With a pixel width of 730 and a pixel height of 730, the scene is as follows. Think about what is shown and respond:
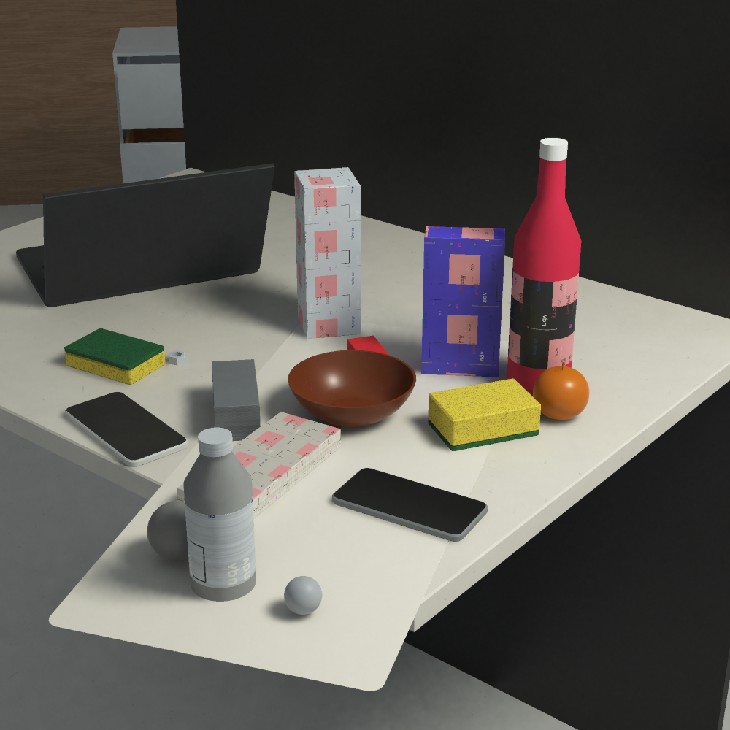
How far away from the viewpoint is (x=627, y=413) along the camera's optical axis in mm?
1523

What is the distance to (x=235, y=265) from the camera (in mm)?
1876

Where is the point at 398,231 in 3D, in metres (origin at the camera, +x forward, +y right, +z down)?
(2.055, 0.052, -0.207)

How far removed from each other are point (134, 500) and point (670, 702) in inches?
50.35

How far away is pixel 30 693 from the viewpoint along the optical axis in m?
2.29

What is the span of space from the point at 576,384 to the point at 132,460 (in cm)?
49.7

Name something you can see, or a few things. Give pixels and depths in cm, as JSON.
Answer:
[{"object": "nut", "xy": [177, 358], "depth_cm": 163.1}, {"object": "sponge", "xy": [483, 414], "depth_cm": 143.9}]

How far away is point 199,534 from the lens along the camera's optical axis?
46.21 inches

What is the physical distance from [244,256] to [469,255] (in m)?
0.44

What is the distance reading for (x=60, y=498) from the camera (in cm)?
286.2

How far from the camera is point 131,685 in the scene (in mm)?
2313

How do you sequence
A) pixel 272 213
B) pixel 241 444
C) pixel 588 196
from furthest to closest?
pixel 272 213
pixel 588 196
pixel 241 444

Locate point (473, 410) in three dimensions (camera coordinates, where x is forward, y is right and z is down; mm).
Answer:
(1446, 119, 50)

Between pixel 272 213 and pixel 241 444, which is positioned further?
pixel 272 213

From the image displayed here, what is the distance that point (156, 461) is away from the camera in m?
1.43

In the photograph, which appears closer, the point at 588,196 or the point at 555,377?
the point at 555,377

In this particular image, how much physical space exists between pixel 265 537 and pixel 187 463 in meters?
0.17

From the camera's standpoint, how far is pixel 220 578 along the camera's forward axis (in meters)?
1.19
